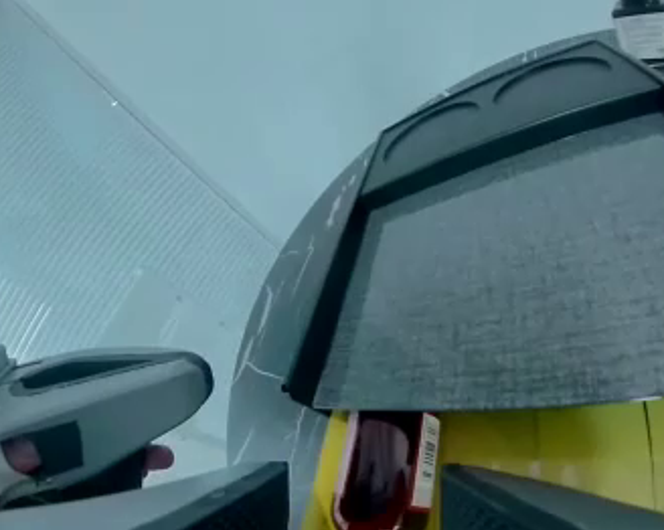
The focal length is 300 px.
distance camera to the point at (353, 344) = 0.151 meters
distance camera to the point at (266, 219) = 1.147 meters
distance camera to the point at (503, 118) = 0.168 meters
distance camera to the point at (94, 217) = 0.812 meters
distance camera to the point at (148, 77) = 0.849 meters
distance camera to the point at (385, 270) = 0.171 meters
